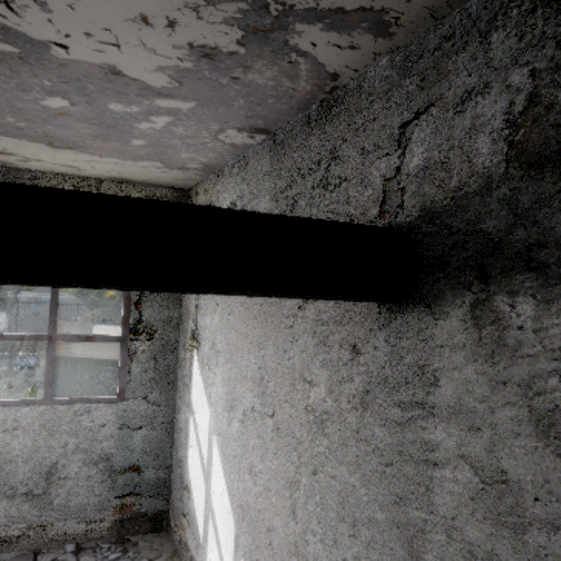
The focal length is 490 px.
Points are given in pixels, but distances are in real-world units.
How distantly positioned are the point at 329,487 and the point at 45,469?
6593 millimetres

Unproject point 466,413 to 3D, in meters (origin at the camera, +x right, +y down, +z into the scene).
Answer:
(1.15, 0.83, 3.17)

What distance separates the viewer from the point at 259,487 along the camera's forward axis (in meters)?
5.93

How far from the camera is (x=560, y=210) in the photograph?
2680 mm

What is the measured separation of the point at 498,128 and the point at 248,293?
184 centimetres

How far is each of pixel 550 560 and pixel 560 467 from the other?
1.58 feet

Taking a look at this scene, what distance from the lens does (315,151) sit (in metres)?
5.15

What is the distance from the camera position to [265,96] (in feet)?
16.5

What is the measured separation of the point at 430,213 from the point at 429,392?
4.09ft

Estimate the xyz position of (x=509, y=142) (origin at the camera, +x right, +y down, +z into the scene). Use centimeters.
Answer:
(134, -82, 299)

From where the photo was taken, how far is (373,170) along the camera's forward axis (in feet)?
13.8

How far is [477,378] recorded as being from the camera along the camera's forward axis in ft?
10.2

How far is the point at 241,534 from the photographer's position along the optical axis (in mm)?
6374

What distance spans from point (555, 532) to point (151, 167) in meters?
7.40

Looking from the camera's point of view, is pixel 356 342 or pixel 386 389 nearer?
pixel 386 389

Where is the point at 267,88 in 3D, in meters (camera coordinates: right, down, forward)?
(-0.14, -1.89, 4.84)

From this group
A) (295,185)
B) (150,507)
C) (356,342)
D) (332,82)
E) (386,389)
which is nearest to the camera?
(386,389)

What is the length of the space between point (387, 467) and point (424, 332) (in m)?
1.12

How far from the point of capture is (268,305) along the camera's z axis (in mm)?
5988

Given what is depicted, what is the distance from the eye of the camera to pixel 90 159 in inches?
310

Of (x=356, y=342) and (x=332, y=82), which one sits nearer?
(x=356, y=342)

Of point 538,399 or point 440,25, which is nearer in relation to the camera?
point 538,399

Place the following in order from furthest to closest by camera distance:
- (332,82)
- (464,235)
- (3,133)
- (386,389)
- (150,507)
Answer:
(150,507) → (3,133) → (332,82) → (386,389) → (464,235)
